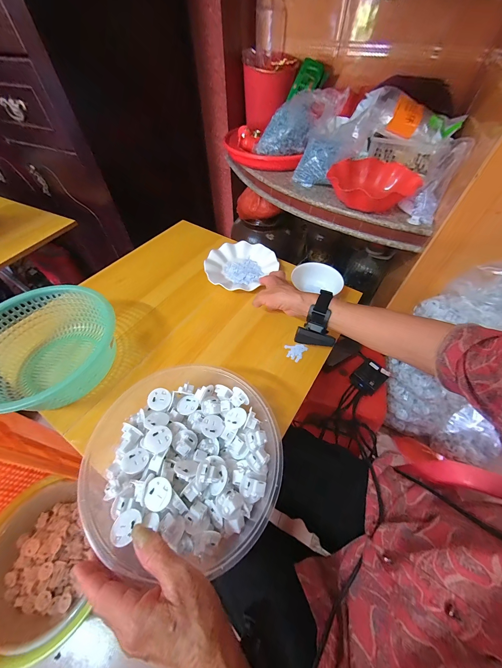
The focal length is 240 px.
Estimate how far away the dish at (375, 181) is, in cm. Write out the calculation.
Opposite edges: (329, 181), (423, 181)
Physical span ~ 25.6 cm
Span in the image = 423 - 329 = 94 px
Distance = focal length * physical span / span in the image = 240 * 25.6 / 94 = 65.4 cm
